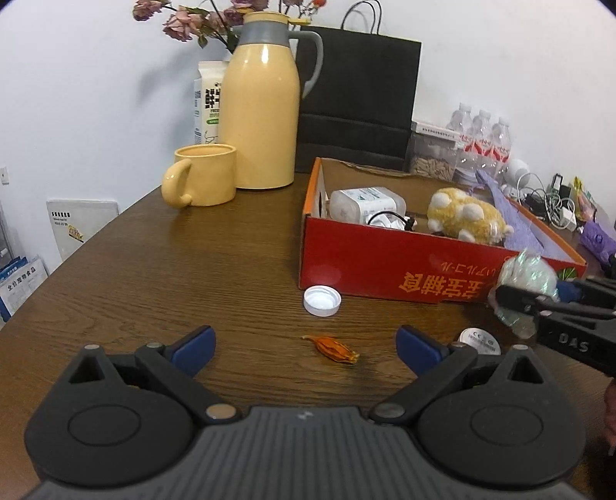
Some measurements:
Estimate how far the red cardboard box at 385,265 lies from the black paper bag at 358,100 in the physical scene. A rough figure will do. Spell it out. -> four hundred thirty-five millimetres
Find which of the yellow mug at 204,175 and the black paper bag at 358,100 lies farther from the camera. -> the black paper bag
Depth-wise, which is further back, the spot at pixel 88,319 or the yellow flask at 261,112? -> the yellow flask at 261,112
Estimate the distance between the camera and the red cardboard box at 385,265. A rough figure will do. Spell it out. -> two hundred twenty-eight millimetres
How much distance separates the camera from the white round disc at 479,340? A rough figure will do. Spell it out. -> one hundred ninety-six millimetres
Which object, the spot at pixel 265,165 or the white bottle cap at 322,301, has more distance to the camera? -> the spot at pixel 265,165
